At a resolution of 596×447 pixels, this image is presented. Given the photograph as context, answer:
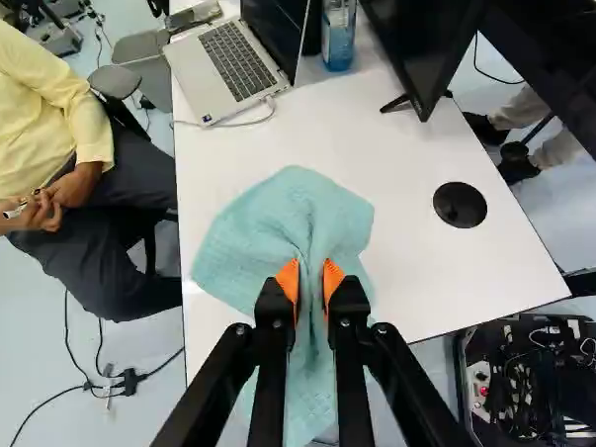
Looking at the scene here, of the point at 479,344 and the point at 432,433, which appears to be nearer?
the point at 432,433

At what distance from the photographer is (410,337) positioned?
331mm

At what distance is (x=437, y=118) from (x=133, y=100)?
205.3 cm

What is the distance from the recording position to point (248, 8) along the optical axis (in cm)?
60.1

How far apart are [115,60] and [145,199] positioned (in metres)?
1.189

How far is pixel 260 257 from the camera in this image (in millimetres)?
207

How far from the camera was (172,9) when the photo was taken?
2.310ft

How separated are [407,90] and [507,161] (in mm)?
1102

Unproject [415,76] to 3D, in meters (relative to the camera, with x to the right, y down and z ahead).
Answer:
(0.211, -0.264, 0.417)

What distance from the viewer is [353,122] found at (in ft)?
1.616

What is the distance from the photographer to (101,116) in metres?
0.727

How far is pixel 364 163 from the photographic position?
17.77 inches

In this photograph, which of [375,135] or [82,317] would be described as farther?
[82,317]

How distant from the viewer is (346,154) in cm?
46.4

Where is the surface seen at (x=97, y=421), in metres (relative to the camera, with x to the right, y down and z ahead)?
(-0.897, 0.886, 1.042)

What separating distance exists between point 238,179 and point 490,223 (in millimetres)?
456

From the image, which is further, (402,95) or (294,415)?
(402,95)

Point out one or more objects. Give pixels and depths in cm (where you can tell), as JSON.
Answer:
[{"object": "open laptop", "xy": [224, 62], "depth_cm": 58.3}, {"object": "blue-tinted bottle", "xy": [338, 26], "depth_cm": 46.8}, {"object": "hole cover", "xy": [459, 206], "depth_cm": 39.6}, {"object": "monitor", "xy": [428, 32], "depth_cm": 35.5}, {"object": "pale green towel", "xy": [289, 216]}, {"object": "tabletop", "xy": [409, 289], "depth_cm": 35.6}]
